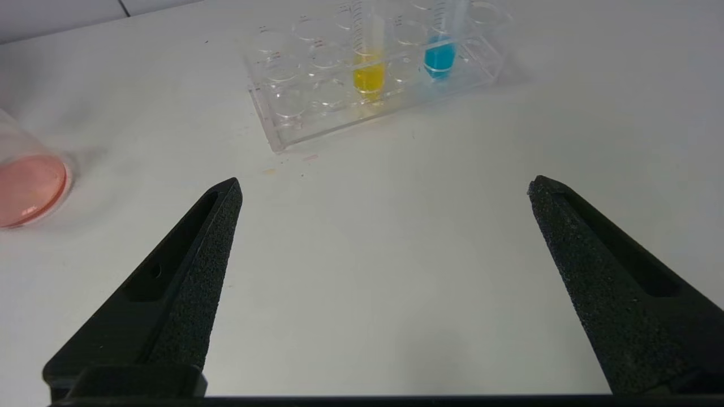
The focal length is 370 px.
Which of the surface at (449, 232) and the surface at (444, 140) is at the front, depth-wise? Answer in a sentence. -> The surface at (449, 232) is closest.
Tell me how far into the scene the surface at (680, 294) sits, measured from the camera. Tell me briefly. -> Estimated at 7.2 cm.
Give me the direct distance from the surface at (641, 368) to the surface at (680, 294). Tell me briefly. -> About 1.7 cm.
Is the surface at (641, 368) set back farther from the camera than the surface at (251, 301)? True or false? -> False
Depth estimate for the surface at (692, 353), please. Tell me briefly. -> 6.1 cm, roughly.
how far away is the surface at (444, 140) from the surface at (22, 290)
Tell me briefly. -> 36.6 cm or so.
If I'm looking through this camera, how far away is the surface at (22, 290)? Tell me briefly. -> Close to 27.0 cm.
